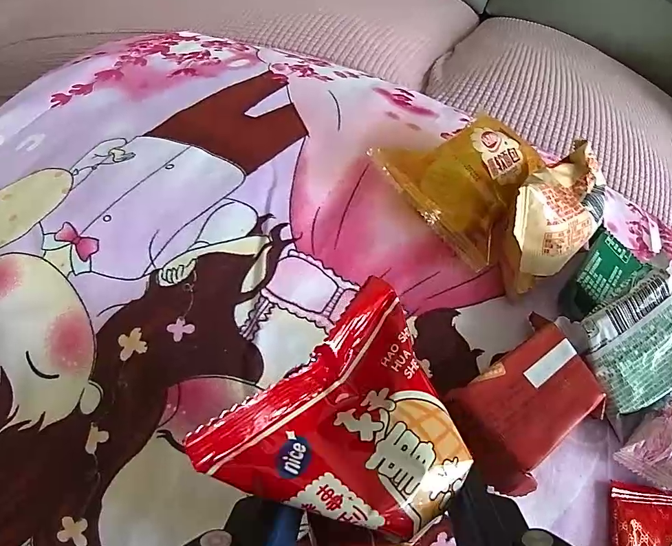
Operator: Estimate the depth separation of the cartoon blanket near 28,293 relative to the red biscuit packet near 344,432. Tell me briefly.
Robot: 68 millimeters.
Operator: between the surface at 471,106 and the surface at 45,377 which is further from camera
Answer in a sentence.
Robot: The surface at 471,106 is farther.
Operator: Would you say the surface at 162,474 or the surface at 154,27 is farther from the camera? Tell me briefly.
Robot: Farther: the surface at 154,27
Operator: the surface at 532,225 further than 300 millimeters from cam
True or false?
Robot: False
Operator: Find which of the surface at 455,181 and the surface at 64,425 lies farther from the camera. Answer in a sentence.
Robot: The surface at 455,181 sits farther back.
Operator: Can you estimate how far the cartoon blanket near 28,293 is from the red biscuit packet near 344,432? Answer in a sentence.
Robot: It's about 160 millimeters.
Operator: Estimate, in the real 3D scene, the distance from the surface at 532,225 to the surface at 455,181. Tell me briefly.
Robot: Looks like 42 millimeters.
